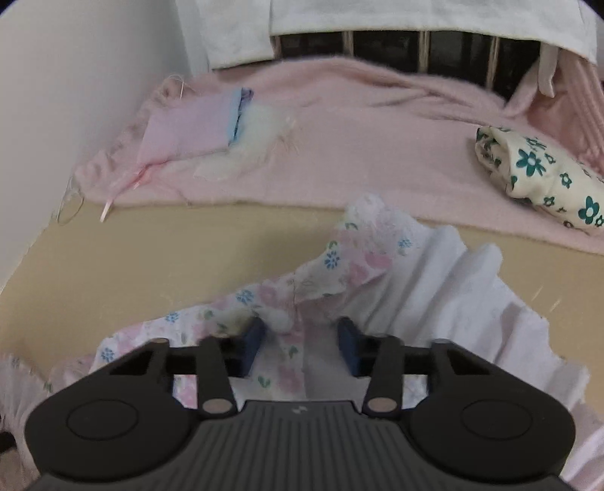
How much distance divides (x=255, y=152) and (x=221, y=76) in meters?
0.307

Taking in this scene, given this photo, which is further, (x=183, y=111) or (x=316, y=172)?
(x=183, y=111)

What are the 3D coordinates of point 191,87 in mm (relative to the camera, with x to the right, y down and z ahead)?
(-208, -324, 437)

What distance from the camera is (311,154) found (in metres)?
0.268

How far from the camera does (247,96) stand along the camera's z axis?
30.5 centimetres

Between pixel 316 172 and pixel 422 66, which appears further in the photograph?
pixel 422 66

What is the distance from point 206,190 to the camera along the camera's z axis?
0.259 metres

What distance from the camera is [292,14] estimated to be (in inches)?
12.05

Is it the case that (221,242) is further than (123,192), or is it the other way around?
(123,192)

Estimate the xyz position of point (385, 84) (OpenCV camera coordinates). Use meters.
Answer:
(0.128, -0.266, 0.361)

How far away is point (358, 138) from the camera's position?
28.0 centimetres

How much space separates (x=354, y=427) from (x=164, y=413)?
42mm

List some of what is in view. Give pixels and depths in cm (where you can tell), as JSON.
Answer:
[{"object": "floral garment", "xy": [340, 264]}, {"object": "rolled green-flowered cloth", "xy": [540, 170]}, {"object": "folded pink cloth", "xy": [189, 128], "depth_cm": 29.2}, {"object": "pink blanket", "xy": [359, 125], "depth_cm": 29.3}]

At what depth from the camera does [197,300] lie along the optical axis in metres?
0.191

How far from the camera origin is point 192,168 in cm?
27.5

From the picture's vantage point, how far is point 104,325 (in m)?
0.182

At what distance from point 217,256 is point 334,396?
0.141 metres

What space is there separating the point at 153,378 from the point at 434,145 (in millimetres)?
329
